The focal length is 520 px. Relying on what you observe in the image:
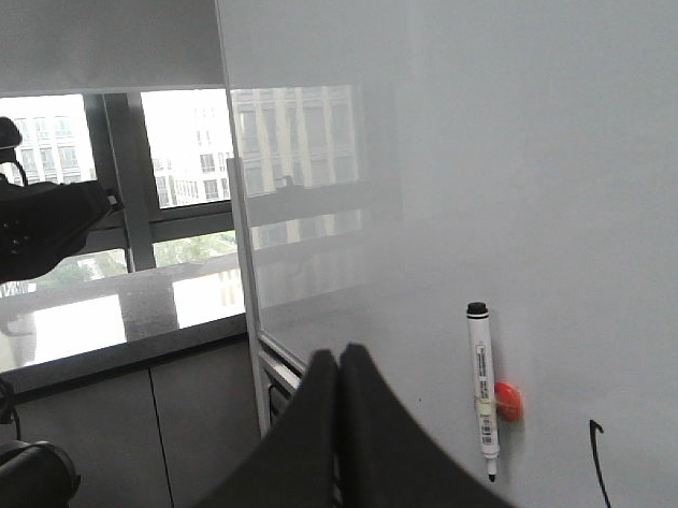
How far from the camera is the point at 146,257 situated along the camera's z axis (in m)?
1.69

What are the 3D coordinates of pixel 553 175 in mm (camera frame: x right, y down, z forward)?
(130, -48, 319)

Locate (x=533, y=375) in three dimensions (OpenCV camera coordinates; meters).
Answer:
(0.135, 0.084, 0.368)

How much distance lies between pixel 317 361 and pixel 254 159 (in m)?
0.71

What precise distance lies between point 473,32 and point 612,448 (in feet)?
0.92

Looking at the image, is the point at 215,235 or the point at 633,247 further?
the point at 215,235

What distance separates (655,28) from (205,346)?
33.88 inches

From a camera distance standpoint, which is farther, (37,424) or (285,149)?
(37,424)

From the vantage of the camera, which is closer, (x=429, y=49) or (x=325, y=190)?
(x=429, y=49)

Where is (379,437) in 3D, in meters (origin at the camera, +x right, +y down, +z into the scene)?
(0.006, 0.027, 0.078)

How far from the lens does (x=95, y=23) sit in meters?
1.28

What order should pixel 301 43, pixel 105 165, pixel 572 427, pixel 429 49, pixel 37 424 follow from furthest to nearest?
pixel 105 165, pixel 37 424, pixel 301 43, pixel 429 49, pixel 572 427

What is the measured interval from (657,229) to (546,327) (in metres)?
0.10

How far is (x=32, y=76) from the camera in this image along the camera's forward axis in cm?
124.1

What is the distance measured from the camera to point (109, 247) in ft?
5.44

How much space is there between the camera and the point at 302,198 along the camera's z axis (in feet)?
2.19

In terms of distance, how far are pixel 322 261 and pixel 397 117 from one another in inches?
9.50

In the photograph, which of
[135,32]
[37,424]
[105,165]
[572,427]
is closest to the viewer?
[572,427]

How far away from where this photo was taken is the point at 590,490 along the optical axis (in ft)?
1.13

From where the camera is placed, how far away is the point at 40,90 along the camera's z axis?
4.116ft

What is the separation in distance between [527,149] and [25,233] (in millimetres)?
320

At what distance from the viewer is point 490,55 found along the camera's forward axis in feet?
1.14

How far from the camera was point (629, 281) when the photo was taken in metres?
0.29
